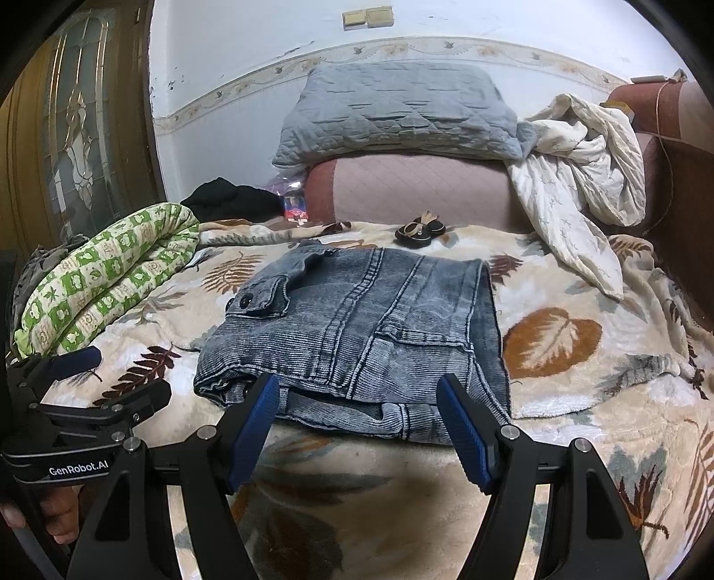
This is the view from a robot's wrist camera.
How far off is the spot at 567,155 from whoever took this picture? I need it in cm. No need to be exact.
40 centimetres.
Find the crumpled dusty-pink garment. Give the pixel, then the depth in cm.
Crumpled dusty-pink garment not visible.
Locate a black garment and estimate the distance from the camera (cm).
232,201, 64 centimetres
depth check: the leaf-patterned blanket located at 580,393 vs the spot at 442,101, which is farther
The spot at 442,101.
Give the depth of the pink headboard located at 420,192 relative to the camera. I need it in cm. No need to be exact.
55 centimetres.
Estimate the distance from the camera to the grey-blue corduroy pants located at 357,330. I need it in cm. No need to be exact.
17 centimetres.
